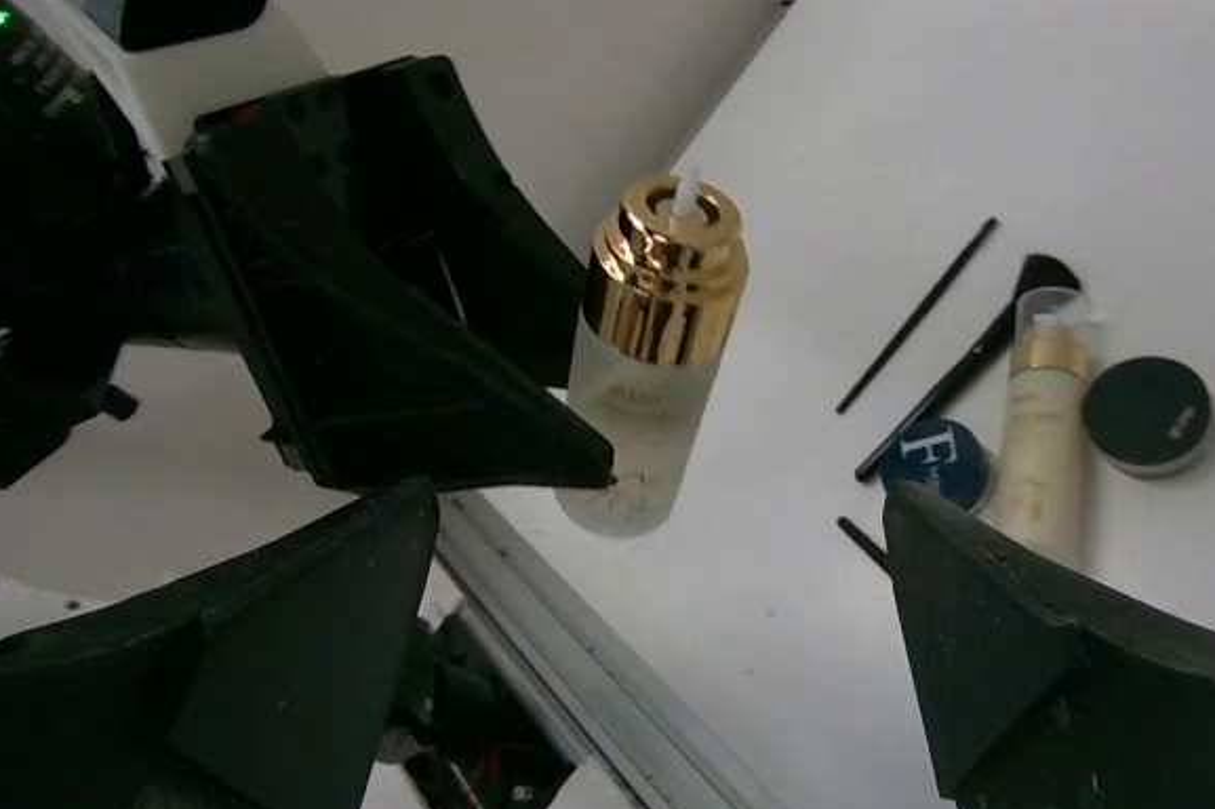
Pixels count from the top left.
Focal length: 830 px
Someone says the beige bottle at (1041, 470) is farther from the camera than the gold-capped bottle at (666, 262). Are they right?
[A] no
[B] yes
B
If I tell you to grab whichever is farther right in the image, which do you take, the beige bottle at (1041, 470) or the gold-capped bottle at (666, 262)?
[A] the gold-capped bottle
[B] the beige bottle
B
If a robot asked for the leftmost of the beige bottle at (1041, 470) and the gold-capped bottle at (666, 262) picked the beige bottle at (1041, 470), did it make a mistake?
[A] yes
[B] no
A
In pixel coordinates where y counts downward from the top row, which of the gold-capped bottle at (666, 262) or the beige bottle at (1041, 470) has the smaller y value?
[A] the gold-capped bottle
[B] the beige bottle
A
